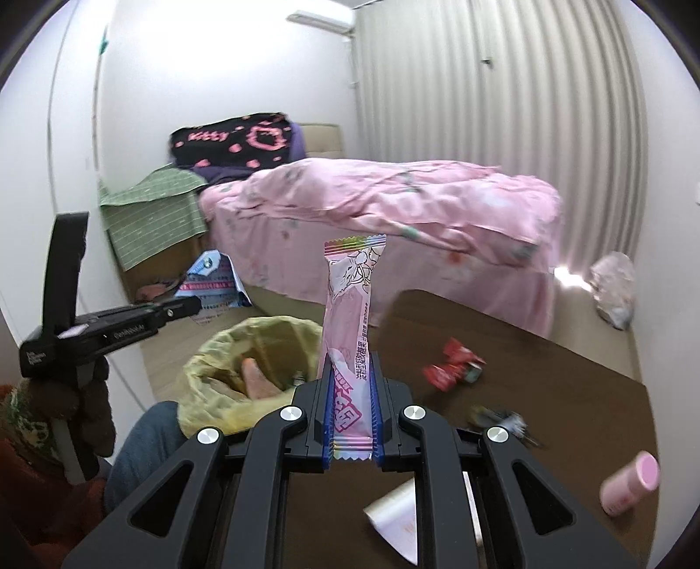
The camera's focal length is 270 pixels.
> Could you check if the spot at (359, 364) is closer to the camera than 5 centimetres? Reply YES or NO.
NO
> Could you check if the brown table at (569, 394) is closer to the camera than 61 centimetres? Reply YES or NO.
YES
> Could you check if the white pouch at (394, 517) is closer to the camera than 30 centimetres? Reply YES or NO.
YES
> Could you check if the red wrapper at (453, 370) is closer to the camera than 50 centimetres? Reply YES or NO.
YES
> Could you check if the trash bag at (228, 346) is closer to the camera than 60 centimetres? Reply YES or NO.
YES
